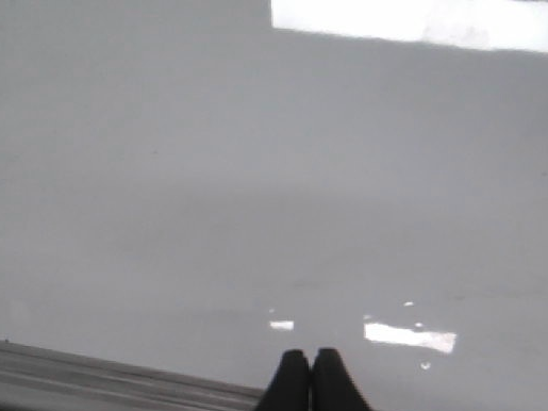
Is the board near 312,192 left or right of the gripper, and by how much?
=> Left by 0.001 meters
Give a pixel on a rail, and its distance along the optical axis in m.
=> 100,373, 0.166 meters
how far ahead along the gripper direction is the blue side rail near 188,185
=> There isn't a blue side rail in this view.
